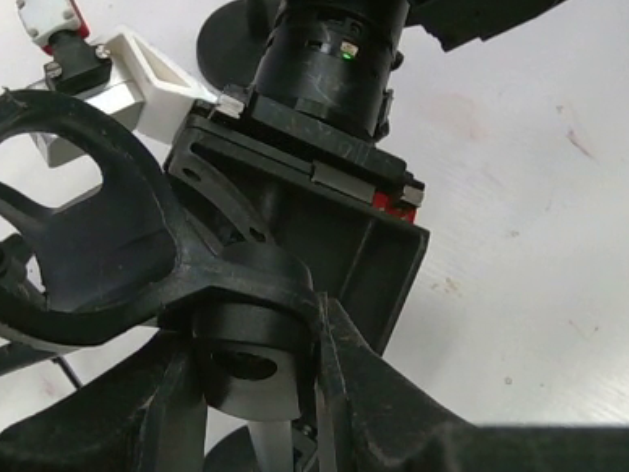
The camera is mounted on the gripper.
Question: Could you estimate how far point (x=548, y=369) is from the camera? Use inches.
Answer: Close to 16 inches.

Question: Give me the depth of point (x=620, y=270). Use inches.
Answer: About 17 inches from the camera.

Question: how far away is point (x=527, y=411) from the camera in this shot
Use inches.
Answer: 15 inches from the camera.

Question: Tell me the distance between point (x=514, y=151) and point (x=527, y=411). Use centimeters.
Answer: That's roughly 20 centimeters.

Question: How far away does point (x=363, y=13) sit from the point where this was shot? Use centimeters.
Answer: Around 26 centimeters.

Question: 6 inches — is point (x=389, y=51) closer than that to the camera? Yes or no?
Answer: no

